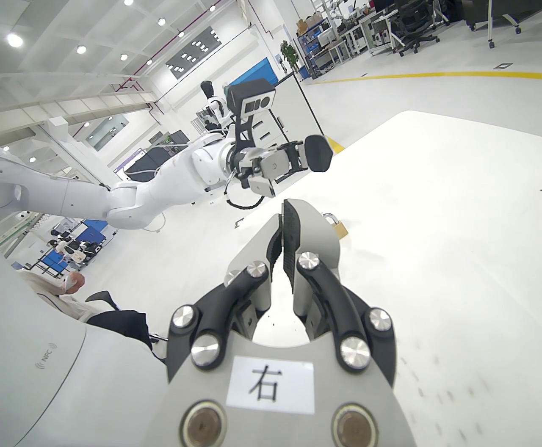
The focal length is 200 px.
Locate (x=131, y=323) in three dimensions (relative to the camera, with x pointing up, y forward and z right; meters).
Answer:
(-0.616, 1.040, -0.770)

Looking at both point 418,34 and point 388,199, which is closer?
point 388,199

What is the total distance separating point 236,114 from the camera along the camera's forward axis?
282mm

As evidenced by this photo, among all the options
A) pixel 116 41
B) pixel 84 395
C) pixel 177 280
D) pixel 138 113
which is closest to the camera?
pixel 84 395

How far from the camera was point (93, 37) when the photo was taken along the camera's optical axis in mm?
3365

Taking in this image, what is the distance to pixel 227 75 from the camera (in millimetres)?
5749

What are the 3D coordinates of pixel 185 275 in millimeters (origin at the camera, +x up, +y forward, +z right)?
(-711, 2195, -963)

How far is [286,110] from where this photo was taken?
2.091m

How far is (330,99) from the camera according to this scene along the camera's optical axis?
4.077 m

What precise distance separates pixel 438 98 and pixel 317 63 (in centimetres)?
473.8

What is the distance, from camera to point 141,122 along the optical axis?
5.600 metres

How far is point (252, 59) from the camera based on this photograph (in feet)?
18.628

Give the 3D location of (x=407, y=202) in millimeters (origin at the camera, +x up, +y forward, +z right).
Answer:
(14, 336, 228)

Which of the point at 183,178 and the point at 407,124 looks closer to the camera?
the point at 183,178

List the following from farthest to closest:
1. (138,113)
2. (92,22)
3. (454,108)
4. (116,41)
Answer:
1. (138,113)
2. (116,41)
3. (92,22)
4. (454,108)

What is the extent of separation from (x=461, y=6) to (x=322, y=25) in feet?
9.824

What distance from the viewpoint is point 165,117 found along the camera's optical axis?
5.857 m

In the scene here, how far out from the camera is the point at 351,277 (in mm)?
304

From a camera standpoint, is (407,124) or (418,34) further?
(418,34)

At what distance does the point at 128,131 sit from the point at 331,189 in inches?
272.45

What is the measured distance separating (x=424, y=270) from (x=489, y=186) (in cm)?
16.1

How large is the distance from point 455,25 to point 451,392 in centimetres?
554.0

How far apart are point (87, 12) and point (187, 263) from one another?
4.400m
